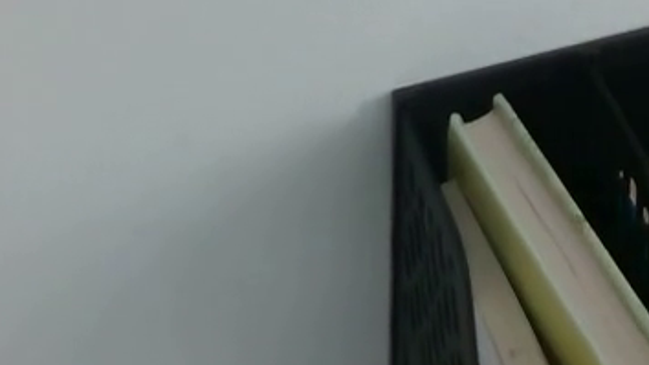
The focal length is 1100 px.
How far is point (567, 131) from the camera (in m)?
0.49
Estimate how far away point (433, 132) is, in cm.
47.1
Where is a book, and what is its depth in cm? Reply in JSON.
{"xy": [583, 310], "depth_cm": 39.4}
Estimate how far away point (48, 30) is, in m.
0.40
